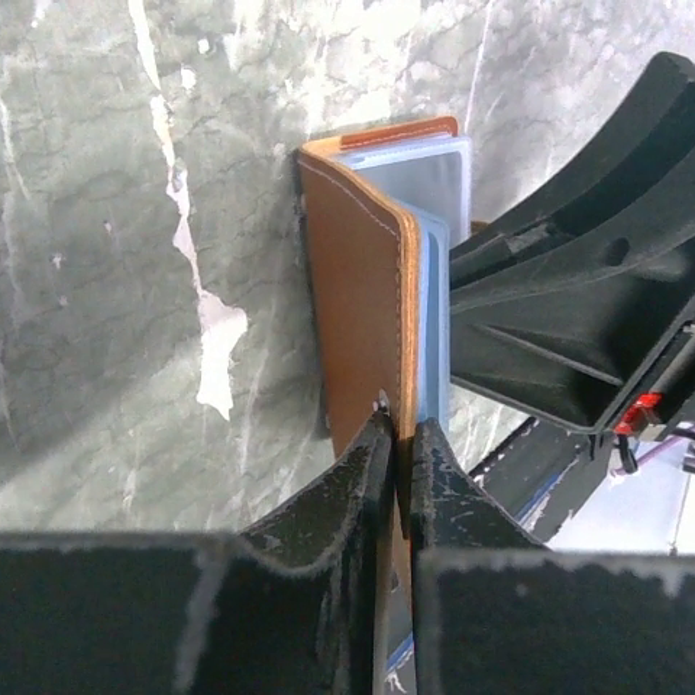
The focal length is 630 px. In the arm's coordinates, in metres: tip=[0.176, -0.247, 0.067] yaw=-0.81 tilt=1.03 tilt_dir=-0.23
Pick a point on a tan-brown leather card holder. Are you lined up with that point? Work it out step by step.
Tan-brown leather card holder: pixel (365, 245)
Spot straight below the gripper: (239, 360)
Gap right in the image ≈ 0.000 m
Gap up in the image ≈ 0.041 m
Image right, in the arm's axes = (cos(yaw), sin(yaw)) = (cos(-0.81), sin(-0.81)) = (0.689, -0.724)
Image up, in the arm's axes = (-sin(yaw), cos(yaw)) = (0.724, 0.689)
Move = gap right * image right + gap up * image up = 0.000 * (0.689, -0.724) + 0.041 * (0.724, 0.689) = (0.030, 0.028) m
Goal = tip + move = (0.176, -0.247) + (0.030, 0.028) = (0.206, -0.219) m
Distance to move = sqrt(0.030^2 + 0.028^2) = 0.041 m
Lined up (within 0.02 m)? 0.041 >= 0.02, so no
